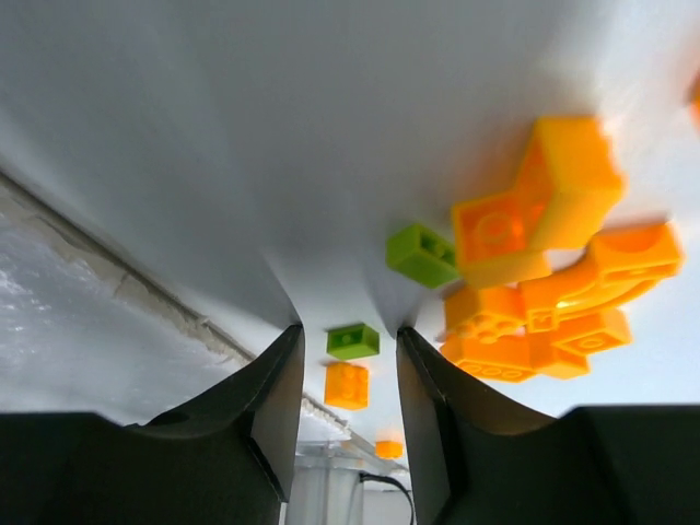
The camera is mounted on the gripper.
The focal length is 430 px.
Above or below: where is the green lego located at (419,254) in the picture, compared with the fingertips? Above.
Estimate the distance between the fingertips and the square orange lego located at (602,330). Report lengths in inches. Around 3.0 in.
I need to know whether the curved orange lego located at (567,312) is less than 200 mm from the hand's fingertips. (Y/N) Y.
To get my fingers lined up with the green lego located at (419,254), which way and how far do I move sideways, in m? 0.016 m right.
